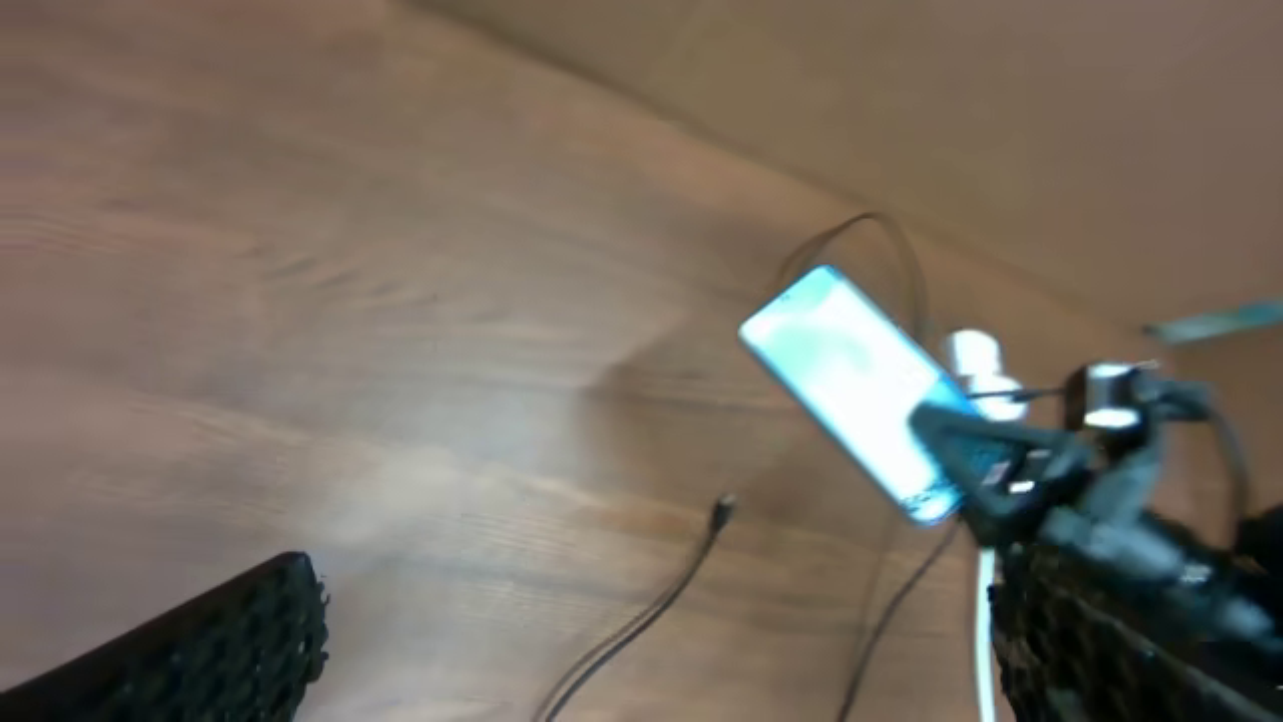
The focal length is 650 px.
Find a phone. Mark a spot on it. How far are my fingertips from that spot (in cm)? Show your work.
Where the fingertips would meet: pixel (637, 593), depth ≈ 9.5 cm
Phone: pixel (838, 353), depth ≈ 38.7 cm
Forward = object depth − fingertip depth = 38.7 − 9.5 = 29.2 cm
Right of the fingertips ≈ 11.7 cm
Down from the fingertips ≈ -3.9 cm
Straight-line distance = √(forward² + right² + down²) = √(29.2² + 11.7² + (-3.9)²) = 31.7 cm
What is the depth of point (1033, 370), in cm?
79.6
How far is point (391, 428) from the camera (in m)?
0.469
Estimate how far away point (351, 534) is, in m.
0.442
